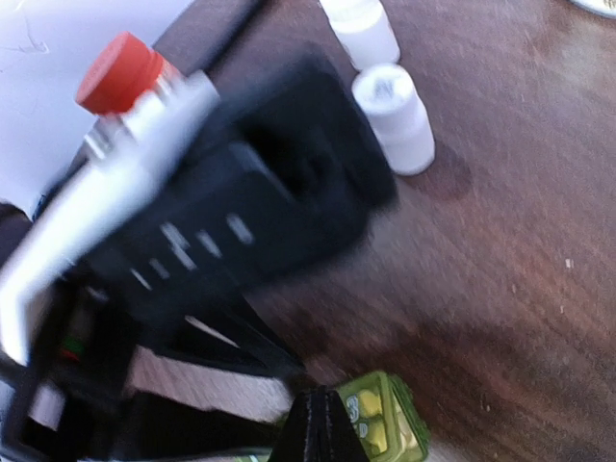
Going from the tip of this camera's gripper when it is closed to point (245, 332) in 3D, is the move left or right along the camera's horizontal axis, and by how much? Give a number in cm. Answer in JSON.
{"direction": "left", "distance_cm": 2.8}

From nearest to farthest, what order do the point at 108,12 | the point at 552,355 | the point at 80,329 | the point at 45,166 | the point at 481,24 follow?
the point at 80,329 < the point at 552,355 < the point at 481,24 < the point at 108,12 < the point at 45,166

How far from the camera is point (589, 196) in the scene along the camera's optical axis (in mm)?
114

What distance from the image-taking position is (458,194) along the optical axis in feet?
0.475

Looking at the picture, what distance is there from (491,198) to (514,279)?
39mm

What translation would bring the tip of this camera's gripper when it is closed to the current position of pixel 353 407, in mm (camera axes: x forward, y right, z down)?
(27, 15, 19)

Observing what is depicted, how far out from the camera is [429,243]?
14.4 centimetres

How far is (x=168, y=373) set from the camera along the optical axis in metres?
0.189

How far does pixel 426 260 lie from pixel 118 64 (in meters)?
0.182

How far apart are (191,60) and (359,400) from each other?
349 millimetres

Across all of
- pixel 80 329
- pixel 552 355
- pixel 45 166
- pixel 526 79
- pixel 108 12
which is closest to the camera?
pixel 80 329

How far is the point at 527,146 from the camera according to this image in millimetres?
134

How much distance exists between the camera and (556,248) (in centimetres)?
11.6

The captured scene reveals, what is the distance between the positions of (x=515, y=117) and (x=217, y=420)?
18.7 centimetres

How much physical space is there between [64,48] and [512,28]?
0.552m

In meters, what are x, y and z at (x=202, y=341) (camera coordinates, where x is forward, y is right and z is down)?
(0.137, -0.050, 0.051)

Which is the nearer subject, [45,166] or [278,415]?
[278,415]

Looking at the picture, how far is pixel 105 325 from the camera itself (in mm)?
76

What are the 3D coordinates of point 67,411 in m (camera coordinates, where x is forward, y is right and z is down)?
(0.061, -0.066, 0.049)

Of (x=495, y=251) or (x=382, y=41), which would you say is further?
(x=382, y=41)

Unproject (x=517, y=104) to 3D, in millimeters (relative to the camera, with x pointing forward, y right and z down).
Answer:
(142, 109, -66)

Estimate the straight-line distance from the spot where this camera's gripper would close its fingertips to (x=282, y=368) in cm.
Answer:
5.0

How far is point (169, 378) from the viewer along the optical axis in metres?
0.188

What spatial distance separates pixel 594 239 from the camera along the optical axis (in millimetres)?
108

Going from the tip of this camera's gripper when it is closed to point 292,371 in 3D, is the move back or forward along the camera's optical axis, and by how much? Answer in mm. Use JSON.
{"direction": "forward", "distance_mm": 50}

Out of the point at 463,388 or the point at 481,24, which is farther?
the point at 481,24

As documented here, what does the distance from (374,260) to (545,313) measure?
8.4 centimetres
